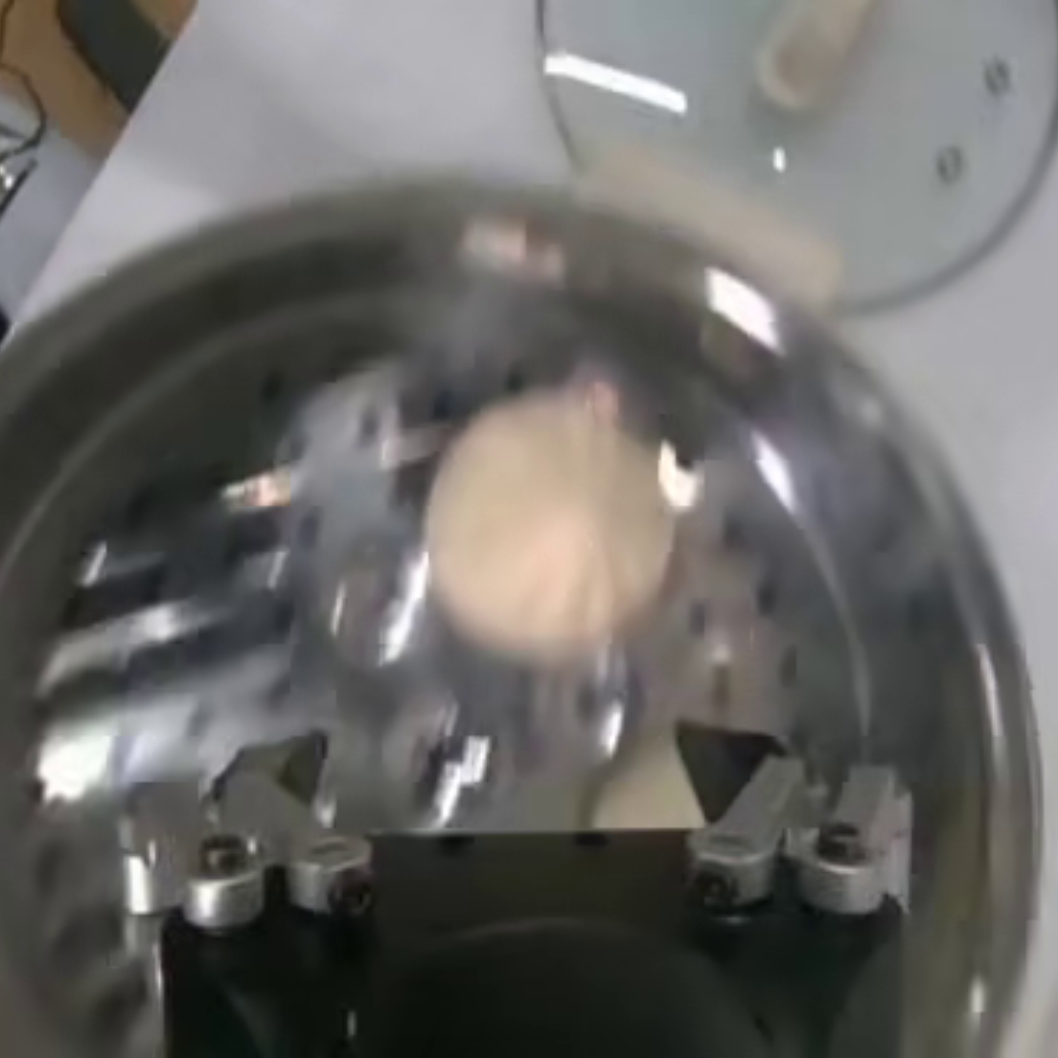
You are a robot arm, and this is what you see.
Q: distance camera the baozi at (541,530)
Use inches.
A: Approx. 10.5 in.
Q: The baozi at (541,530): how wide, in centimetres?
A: Approx. 7.2 cm.
